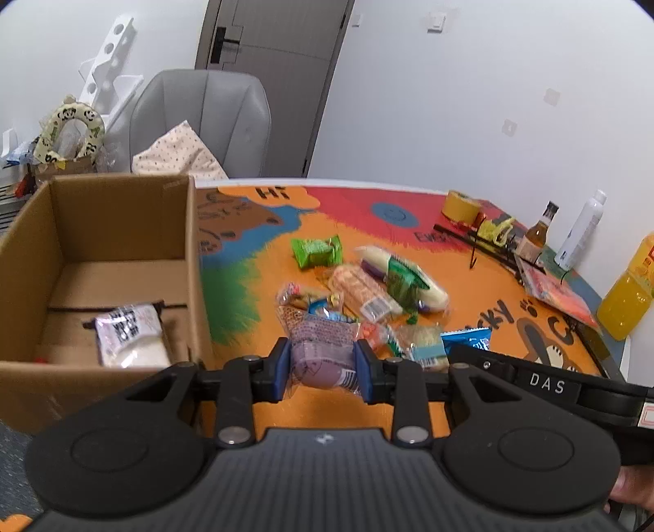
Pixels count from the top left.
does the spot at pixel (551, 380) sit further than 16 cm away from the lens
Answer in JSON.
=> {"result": false}
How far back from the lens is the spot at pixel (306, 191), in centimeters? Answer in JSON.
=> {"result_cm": 52.0}
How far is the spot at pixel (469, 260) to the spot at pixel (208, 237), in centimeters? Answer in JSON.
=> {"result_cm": 40.6}
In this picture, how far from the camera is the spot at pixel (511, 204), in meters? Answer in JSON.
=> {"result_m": 0.836}
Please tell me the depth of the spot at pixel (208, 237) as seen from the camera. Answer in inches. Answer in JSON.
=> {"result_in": 13.7}
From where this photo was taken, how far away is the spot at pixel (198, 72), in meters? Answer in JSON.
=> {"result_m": 0.799}
